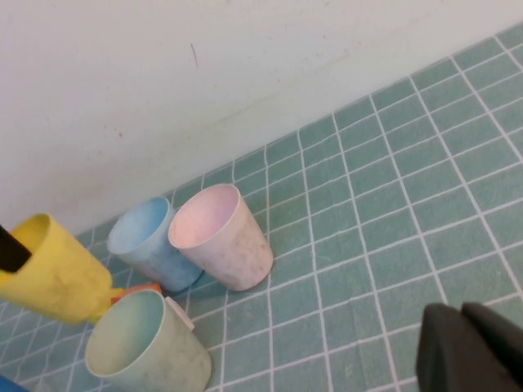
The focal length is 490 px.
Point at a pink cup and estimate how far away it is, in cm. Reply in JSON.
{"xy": [221, 237], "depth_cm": 40.8}
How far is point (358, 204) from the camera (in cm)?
45.6
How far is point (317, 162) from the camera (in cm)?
53.0
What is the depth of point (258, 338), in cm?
41.1
